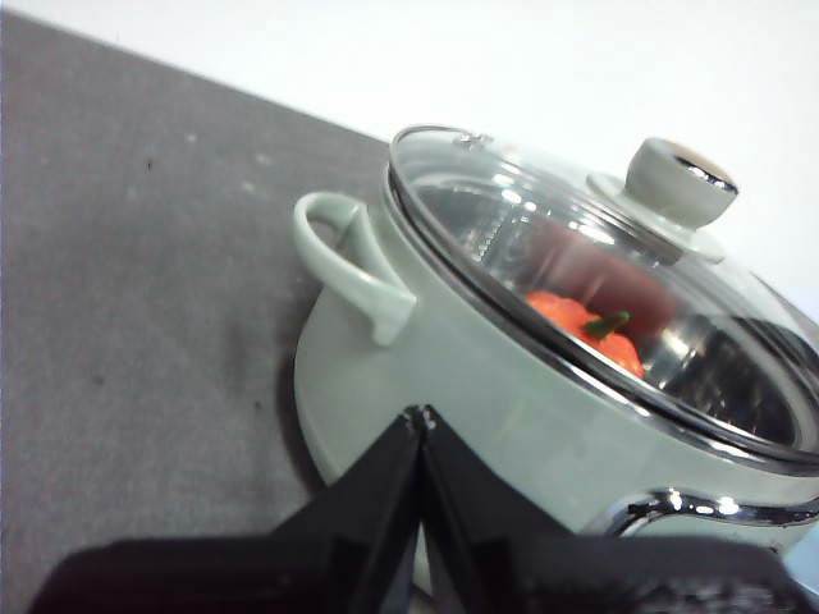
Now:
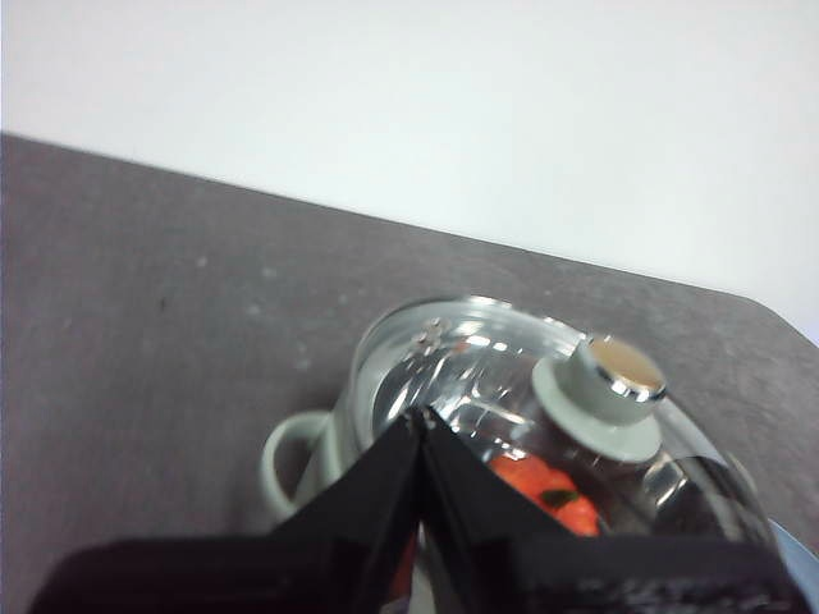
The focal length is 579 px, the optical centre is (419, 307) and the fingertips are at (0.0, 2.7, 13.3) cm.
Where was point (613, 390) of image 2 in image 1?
[692, 173]
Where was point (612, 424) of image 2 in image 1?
[678, 222]
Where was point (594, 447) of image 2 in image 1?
[663, 235]
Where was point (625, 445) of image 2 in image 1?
[691, 240]
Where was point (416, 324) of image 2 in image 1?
[445, 145]
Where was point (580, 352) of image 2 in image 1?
[650, 145]
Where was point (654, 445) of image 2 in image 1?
[718, 251]
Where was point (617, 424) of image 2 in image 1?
[684, 222]
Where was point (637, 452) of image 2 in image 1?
[702, 247]
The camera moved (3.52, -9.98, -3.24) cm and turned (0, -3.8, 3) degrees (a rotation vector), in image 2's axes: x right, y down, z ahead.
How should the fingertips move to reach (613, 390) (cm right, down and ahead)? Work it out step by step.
In image 1: (692, 173)
Lens distortion: small
Without the rotation = (692, 173) rotated by (0, 3.8, -3) degrees = (733, 153)
Disparity in y = 153 − 390 = -237 px
Pixels from centre = 153 − 307 = -154 px
Depth = (focal length × move down − pixels from centre × move ahead) ÷ disparity = (579 × (-9.98) − (-154) × (-3.24)) ÷ (-237) = (-5778.42 − 498.96) ÷ (-237) = -6277.38 ÷ (-237) = 26.5 cm
Right of the camera = (x − centre x) × depth ÷ focal length = (613 − 419) × 26.5 ÷ 579 = 8.9 cm
Down from the camera = (y − centre y) × depth ÷ focal length = (390 − 307) × 26.5 ÷ 579 = 3.8 cm
From the fingertips = (right, down, depth) − fingertips = (8.9, 3.8, 26.5) − (0.0, 2.7, 13.3) = (8.9, 1.1, 13.2) cm
If I closed now, would that point be between the fingertips? no
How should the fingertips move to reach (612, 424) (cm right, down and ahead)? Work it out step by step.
In image 1: (678, 222)
Lens distortion: small
Without the rotation = (678, 222) rotated by (0, 3.8, -3) degrees = (721, 204)
Disparity in y = 204 − 424 = -220 px
Pixels from centre = 204 − 307 = -103 px
Depth = (focal length × move down − pixels from centre × move ahead) ÷ disparity = (579 × (-9.98) − (-103) × (-3.24)) ÷ (-220) = (-5778.42 − 333.72) ÷ (-220) = -6112.14 ÷ (-220) = 27.8 cm
Right of the camera = (x − centre x) × depth ÷ focal length = (612 − 419) × 27.8 ÷ 579 = 9.3 cm
Down from the camera = (y − centre y) × depth ÷ focal length = (424 − 307) × 27.8 ÷ 579 = 5.6 cm
From the fingertips = (right, down, depth) − fingertips = (9.3, 5.6, 27.8) − (0.0, 2.7, 13.3) = (9.3, 2.9, 14.5) cm
If I closed now, would that point be between the fingertips? no
